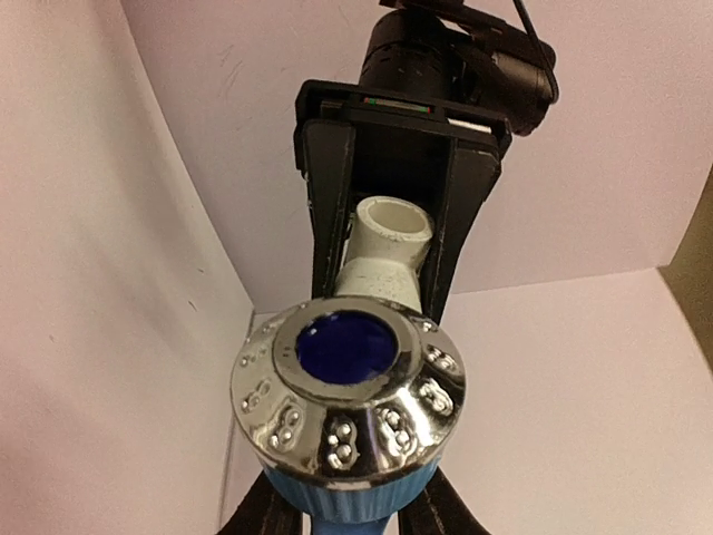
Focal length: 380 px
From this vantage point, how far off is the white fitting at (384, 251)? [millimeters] 143mm.
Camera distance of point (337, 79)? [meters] 0.465m, roughly.
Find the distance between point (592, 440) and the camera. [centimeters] Looks like 50.4cm.
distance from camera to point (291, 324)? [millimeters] 72mm.
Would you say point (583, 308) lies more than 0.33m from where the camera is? yes
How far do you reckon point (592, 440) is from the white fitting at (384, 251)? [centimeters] roughly 60.6cm
